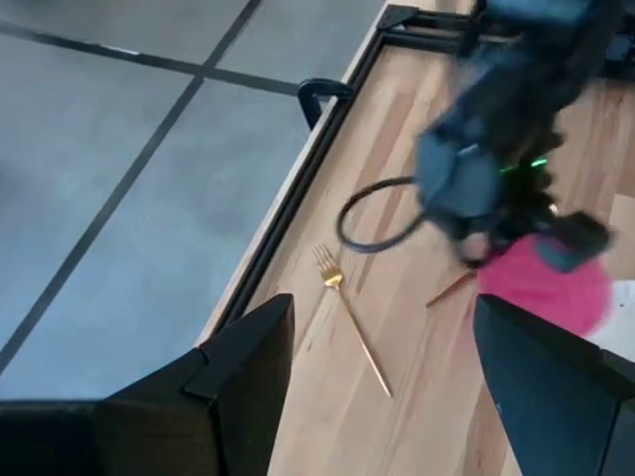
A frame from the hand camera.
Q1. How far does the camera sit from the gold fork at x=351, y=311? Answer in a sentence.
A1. The estimated depth of the gold fork at x=351, y=311 from the camera is 56.4 cm.

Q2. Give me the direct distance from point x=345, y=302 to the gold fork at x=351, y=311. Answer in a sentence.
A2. The straight-line distance between point x=345, y=302 and the gold fork at x=351, y=311 is 1.5 cm.

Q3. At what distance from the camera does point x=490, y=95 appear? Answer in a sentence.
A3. As far as I can tell, point x=490, y=95 is 26.9 cm from the camera.

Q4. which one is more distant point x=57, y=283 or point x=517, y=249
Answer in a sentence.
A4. When point x=57, y=283 and point x=517, y=249 are compared by camera distance, the farther is point x=57, y=283.

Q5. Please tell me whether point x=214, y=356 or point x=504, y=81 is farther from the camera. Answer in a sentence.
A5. In this photo, of point x=214, y=356 and point x=504, y=81, the more distant one is point x=504, y=81.

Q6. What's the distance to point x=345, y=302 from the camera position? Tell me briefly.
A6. From the lens, point x=345, y=302 is about 57.2 cm away.

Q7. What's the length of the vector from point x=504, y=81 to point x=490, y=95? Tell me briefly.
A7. As the crow flies, point x=504, y=81 to point x=490, y=95 is 1.5 cm.

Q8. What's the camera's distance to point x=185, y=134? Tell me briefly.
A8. The camera sees point x=185, y=134 at a depth of 216.0 cm.

